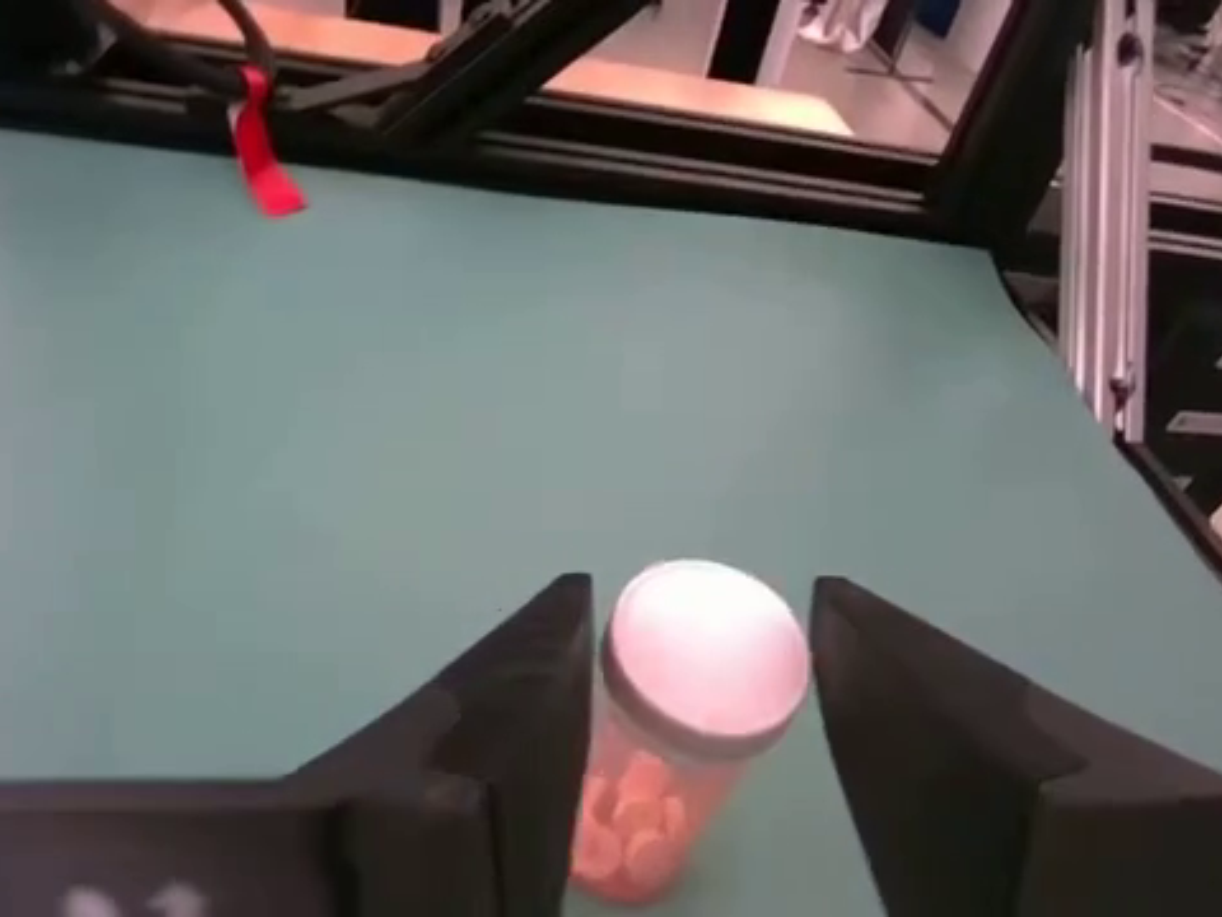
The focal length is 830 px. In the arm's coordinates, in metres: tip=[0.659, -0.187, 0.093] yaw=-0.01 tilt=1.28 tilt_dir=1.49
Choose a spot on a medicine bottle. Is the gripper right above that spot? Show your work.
Medicine bottle: pixel (701, 668)
Going straight down, the gripper lands at: (707, 609)
Offset right in the picture ≈ -0.002 m
Offset up in the picture ≈ -0.011 m
Picture right, in the arm's axes = (cos(yaw), sin(yaw)) = (cos(-0.01), sin(-0.01)) = (1.000, -0.010)
Picture up, in the arm's axes = (-sin(yaw), cos(yaw)) = (0.010, 1.000)
Move = offset right · picture right + offset up · picture up = -0.002 · (1.000, -0.010) + (-0.011) · (0.010, 1.000) = (-0.002, -0.011) m
Goal = tip + move = (0.659, -0.187) + (-0.002, -0.011) = (0.657, -0.198) m
Length of the move = √((-0.002)² + (-0.011)²) = 0.011 m
Lined up (within 0.02 m)? 0.011 < 0.02, so yes
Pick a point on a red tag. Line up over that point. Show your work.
Red tag: pixel (263, 154)
Going straight down, the gripper lands at: (707, 609)
Offset right in the picture ≈ -0.129 m
Offset up in the picture ≈ 0.202 m
Picture right, in the arm's axes = (cos(yaw), sin(yaw)) = (cos(-0.01), sin(-0.01)) = (1.000, -0.010)
Picture up, in the arm's axes = (-sin(yaw), cos(yaw)) = (0.010, 1.000)
Move = offset right · picture right + offset up · picture up = -0.129 · (1.000, -0.010) + 0.202 · (0.010, 1.000) = (-0.127, 0.203) m
Goal = tip + move = (0.659, -0.187) + (-0.127, 0.203) = (0.532, 0.016) m
Length of the move = √((-0.127)² + 0.203²) = 0.239 m
Lined up to begin with (within 0.02 m)? 0.239 ≥ 0.02, so no
